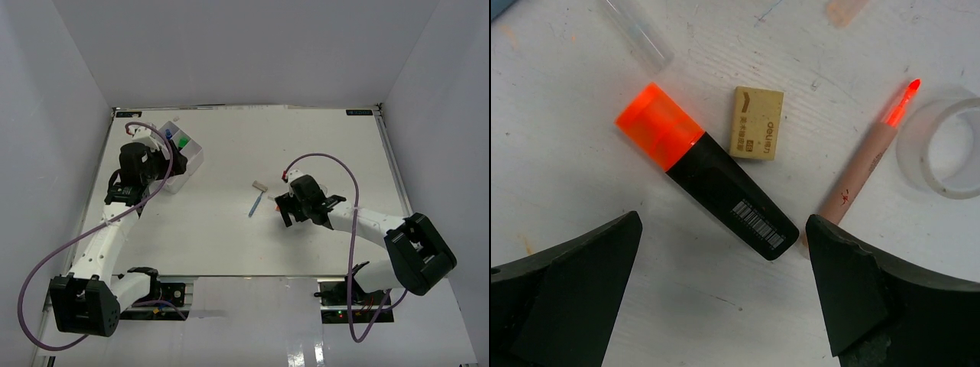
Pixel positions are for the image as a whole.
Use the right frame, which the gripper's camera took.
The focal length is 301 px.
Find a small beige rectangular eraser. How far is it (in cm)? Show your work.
Position in the image: (757, 123)
Opposite edges: (750, 158), (759, 88)
Size in the image = sqrt((759 - 750)^2 + (158 - 88)^2) = 71 px
True size ≈ 3.2 cm
Distance from the camera = focal length * true size / size in the image = 301 * 3.2 / 71 = 13.6 cm
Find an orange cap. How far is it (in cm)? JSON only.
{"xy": [660, 127], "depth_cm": 13.3}
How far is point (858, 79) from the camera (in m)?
0.148
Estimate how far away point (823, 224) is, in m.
0.128
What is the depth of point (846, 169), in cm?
16.0
